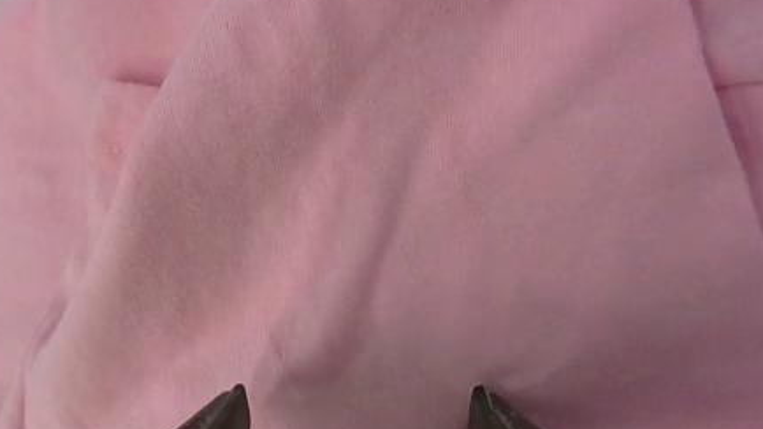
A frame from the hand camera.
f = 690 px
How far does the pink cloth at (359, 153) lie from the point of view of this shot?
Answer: Approx. 15.3 centimetres
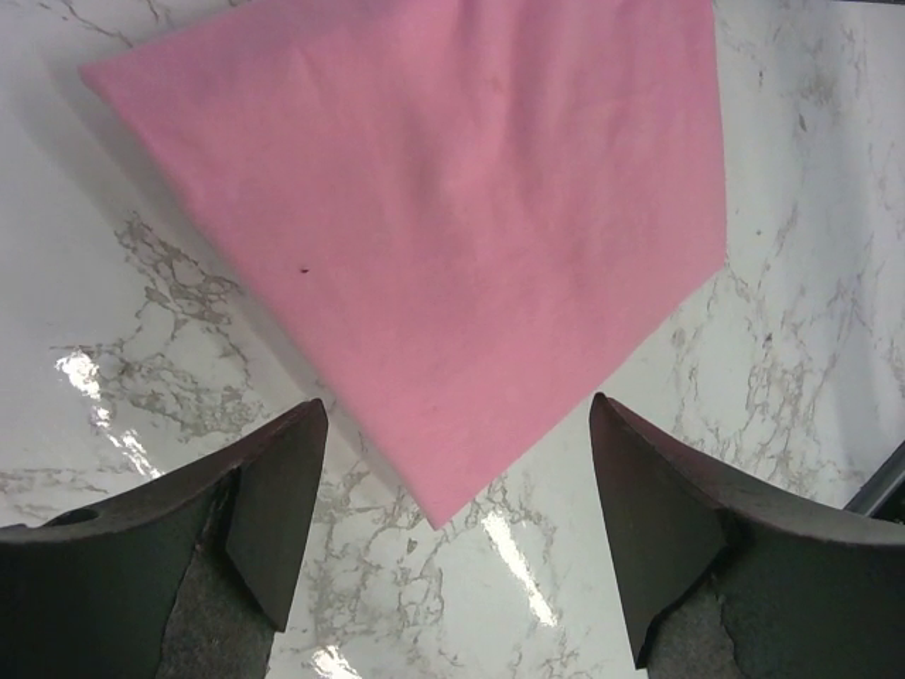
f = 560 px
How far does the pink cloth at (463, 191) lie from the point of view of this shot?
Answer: Approx. 23.3 centimetres
